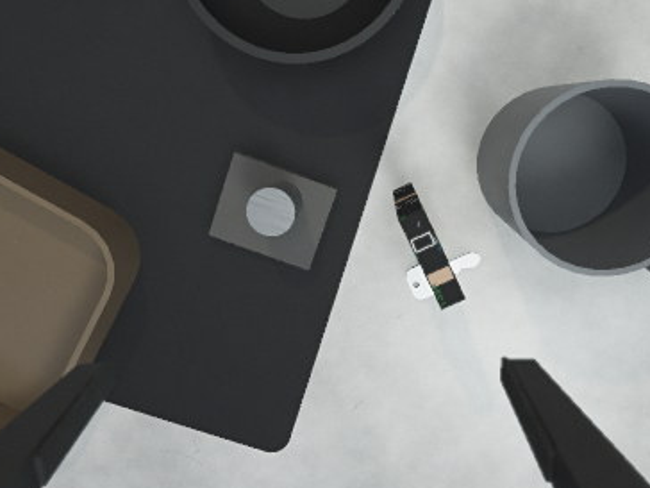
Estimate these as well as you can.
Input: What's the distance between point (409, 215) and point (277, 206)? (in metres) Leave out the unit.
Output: 0.08
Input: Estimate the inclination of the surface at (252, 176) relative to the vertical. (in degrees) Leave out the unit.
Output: 90
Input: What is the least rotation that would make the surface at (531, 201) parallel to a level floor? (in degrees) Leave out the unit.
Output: 0
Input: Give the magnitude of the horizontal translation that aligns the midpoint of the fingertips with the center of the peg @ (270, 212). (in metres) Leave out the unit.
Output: 0.04
